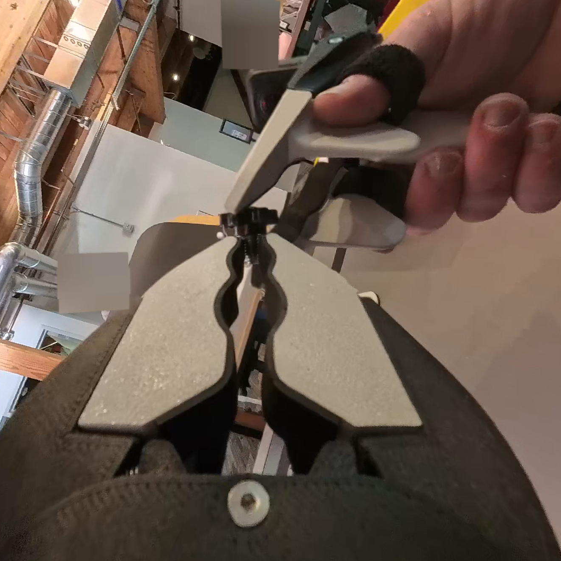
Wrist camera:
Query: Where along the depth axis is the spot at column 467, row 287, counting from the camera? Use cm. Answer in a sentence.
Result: It's roughly 32.3 cm from the lens.
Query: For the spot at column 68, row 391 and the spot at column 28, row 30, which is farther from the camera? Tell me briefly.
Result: Farther: the spot at column 28, row 30
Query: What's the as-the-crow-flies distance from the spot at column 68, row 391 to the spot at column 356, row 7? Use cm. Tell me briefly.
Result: Just about 384.4 cm.
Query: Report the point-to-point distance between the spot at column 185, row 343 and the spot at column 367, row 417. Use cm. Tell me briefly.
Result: About 4.2 cm.
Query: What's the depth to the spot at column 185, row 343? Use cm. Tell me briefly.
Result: Estimated at 7.9 cm.
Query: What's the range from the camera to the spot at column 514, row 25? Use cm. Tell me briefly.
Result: 14.4 cm from the camera.
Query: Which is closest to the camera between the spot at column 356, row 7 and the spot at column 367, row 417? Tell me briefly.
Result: The spot at column 367, row 417.
